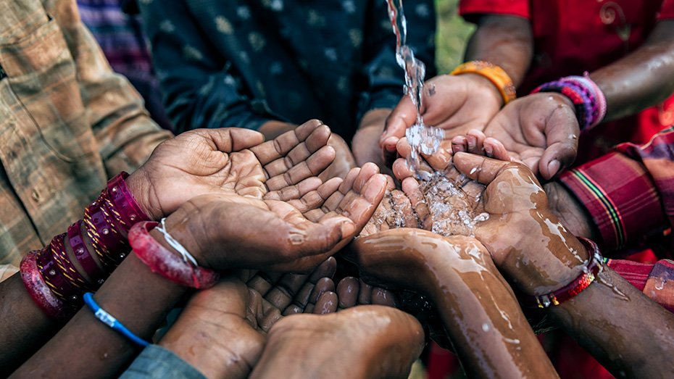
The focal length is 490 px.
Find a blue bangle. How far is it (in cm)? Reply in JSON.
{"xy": [111, 321], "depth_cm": 30.6}
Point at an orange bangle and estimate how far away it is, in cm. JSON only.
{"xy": [491, 75], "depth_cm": 50.7}
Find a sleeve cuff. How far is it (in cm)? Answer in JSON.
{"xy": [617, 198], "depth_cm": 40.8}
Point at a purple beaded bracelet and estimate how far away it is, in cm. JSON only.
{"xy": [580, 98], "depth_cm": 44.7}
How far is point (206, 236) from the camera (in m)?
0.318
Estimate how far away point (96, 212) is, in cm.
35.4
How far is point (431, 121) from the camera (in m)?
0.488
